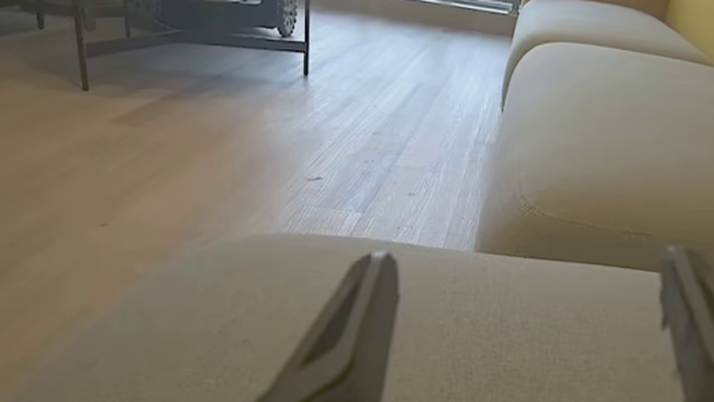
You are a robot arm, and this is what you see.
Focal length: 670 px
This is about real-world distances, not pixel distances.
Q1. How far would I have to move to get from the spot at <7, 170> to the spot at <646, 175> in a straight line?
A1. Just about 53.4in.

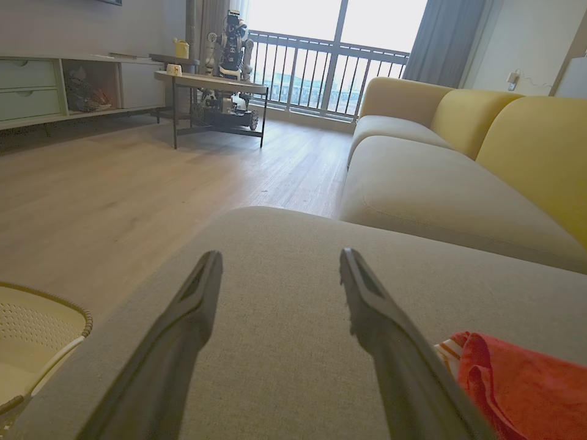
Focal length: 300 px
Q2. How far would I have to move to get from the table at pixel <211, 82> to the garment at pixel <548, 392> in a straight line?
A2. Just about 86.2in.

